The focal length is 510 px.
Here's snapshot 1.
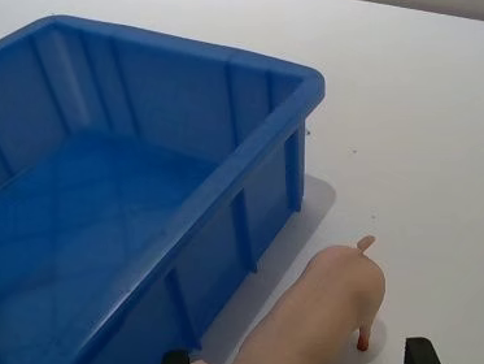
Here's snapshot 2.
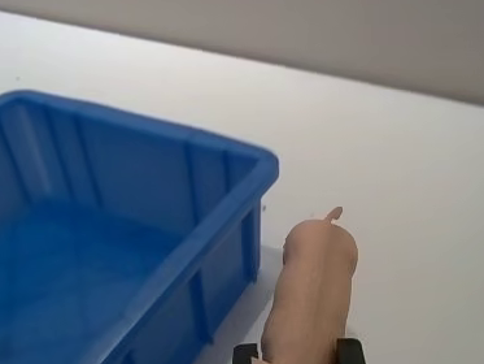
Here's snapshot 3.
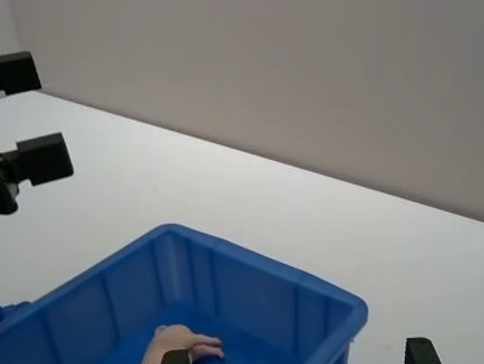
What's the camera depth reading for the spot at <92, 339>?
Approx. 14.1 inches

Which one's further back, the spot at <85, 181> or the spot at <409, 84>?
The spot at <85, 181>

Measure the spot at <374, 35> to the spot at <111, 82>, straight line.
Approx. 17.7 inches

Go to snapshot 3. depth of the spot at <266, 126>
Approx. 26.0 inches

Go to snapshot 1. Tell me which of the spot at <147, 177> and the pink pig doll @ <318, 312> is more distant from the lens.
The spot at <147, 177>

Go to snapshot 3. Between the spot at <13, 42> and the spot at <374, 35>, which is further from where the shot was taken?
The spot at <13, 42>

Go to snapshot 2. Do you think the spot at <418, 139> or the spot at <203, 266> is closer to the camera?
The spot at <203, 266>

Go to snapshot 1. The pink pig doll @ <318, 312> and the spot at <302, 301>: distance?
Approx. 0.3 inches

